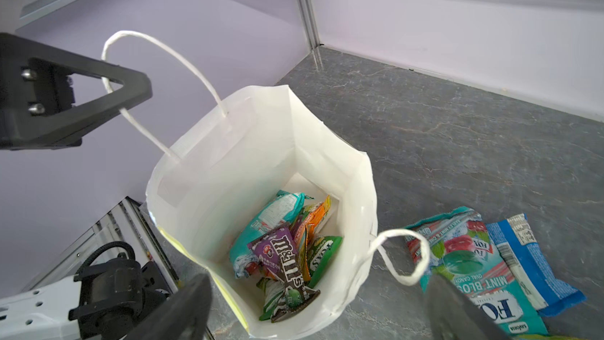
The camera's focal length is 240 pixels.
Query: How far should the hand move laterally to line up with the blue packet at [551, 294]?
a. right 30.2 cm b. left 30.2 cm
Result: a.
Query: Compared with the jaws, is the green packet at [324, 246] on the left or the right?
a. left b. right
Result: b.
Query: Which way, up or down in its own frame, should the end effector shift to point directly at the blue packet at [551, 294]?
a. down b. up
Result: a.
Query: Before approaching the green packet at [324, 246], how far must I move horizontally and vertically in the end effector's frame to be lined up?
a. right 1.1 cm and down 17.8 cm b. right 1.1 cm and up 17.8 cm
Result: a.
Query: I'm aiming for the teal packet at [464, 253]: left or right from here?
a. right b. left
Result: a.
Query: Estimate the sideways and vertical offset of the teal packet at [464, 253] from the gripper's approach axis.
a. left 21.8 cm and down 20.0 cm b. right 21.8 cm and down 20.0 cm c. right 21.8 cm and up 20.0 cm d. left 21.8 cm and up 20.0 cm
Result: b.
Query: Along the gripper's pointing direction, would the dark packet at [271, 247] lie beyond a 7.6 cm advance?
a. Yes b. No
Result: a.
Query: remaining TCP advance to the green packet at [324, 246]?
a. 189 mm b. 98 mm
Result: a.
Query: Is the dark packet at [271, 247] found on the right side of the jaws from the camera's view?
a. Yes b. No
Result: b.
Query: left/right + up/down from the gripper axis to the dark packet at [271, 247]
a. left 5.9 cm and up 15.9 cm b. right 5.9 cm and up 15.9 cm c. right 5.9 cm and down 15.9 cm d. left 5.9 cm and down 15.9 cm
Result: d.
